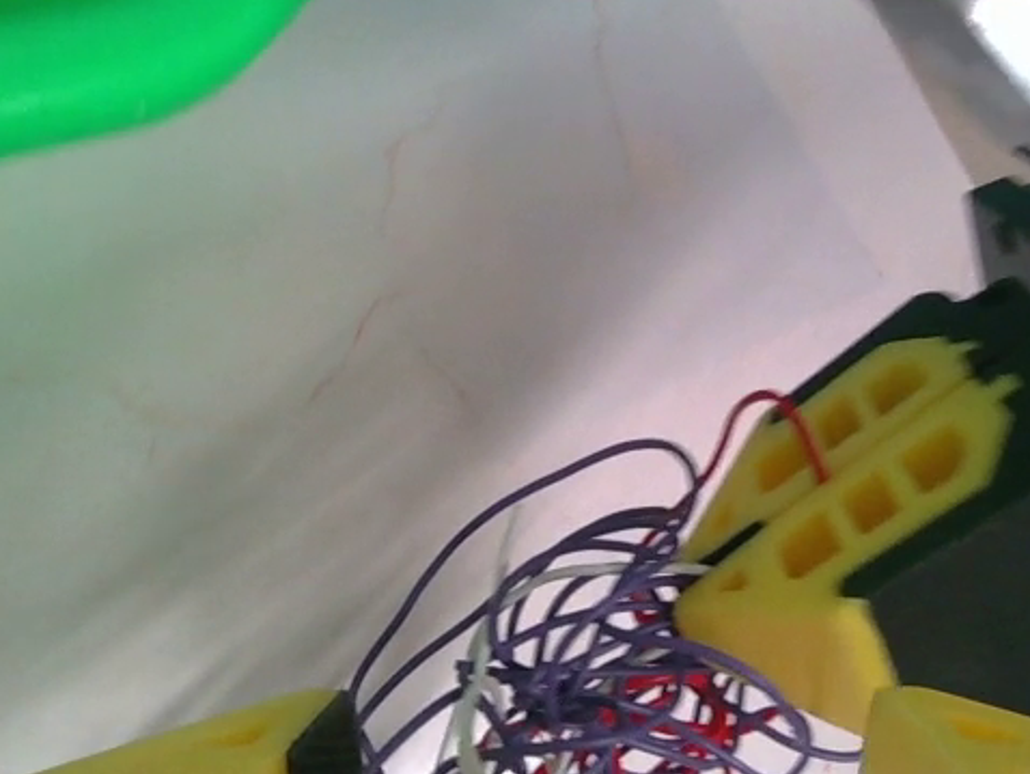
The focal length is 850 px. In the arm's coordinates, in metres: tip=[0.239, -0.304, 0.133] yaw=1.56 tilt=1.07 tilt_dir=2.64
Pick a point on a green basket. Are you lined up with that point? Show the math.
Green basket: at (65, 18)
Spot straight below the gripper: (242, 767)
Gap right in the picture: about -0.068 m
Gap up in the picture: about 0.078 m
Picture right, in the arm's axes = (cos(yaw), sin(yaw)) = (cos(1.56), sin(1.56)) = (0.011, 1.000)
Picture up, in the arm's axes = (-sin(yaw), cos(yaw)) = (-1.000, 0.011)
Move = gap right * picture right + gap up * picture up = -0.068 * (0.011, 1.000) + 0.078 * (-1.000, 0.011) = (-0.079, -0.067) m
Target = tip + move = (0.239, -0.304) + (-0.079, -0.067) = (0.160, -0.371) m
Length of the move = sqrt((-0.079)^2 + (-0.067)^2) = 0.104 m
Lined up (within 0.02 m)? 0.104 >= 0.02, so no
